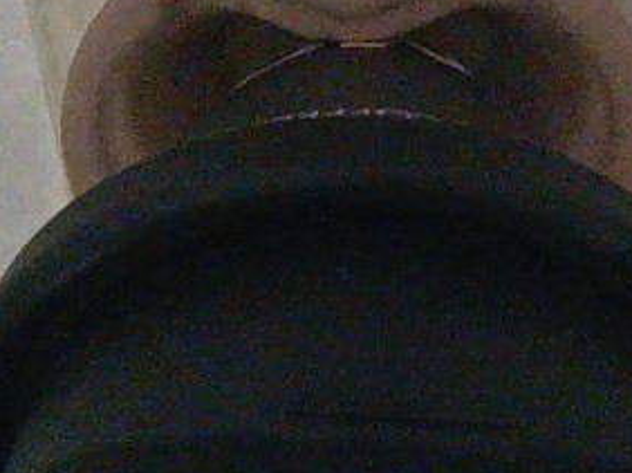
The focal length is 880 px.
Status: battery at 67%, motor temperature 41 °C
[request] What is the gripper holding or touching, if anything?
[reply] Can't tell from this view
[request] what is distance between point [97, 122] and the point at pixel [355, 379]
No need to be exact.
[reply] 4in
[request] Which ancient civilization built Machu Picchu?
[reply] Machu Picchu was built by the Inca in the 15th century.
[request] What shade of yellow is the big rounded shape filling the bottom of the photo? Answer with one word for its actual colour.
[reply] Black
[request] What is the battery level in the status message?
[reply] 67%
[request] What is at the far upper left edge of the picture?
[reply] A plain, pale grey surface
[request] Report the depth difference of point [97, 122] with respect to the point at pixel [355, 379]. No need to be exact.
[reply] 3in
